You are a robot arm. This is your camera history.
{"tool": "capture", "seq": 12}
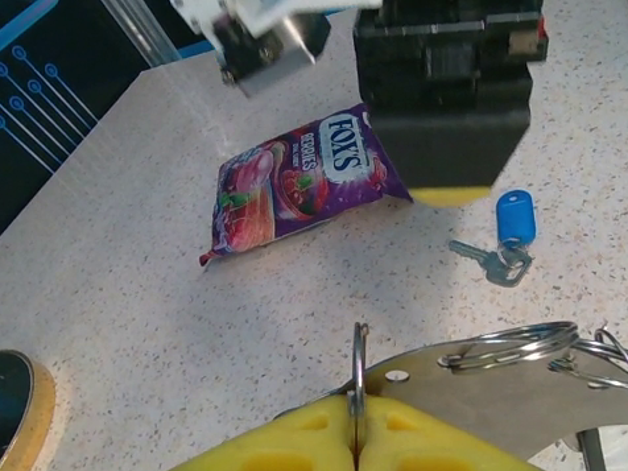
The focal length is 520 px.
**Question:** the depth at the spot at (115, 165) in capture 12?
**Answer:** 62.8 centimetres

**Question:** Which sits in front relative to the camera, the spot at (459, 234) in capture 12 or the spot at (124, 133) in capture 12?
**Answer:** the spot at (459, 234) in capture 12

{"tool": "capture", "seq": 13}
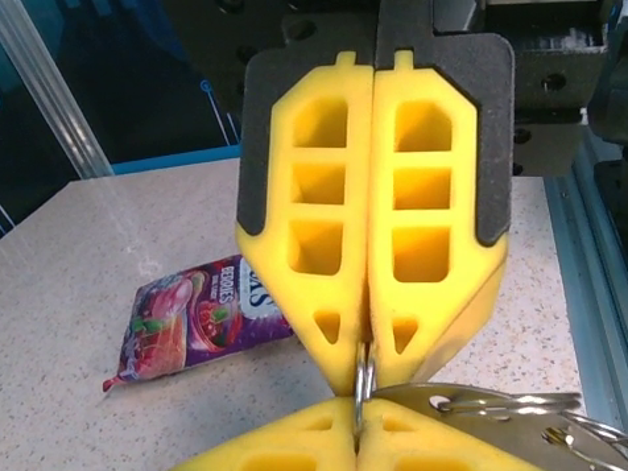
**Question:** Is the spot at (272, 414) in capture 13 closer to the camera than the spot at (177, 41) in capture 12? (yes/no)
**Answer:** yes

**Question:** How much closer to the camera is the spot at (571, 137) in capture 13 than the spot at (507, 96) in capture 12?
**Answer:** 4.9 centimetres

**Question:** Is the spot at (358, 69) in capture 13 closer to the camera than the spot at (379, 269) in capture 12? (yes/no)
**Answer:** yes

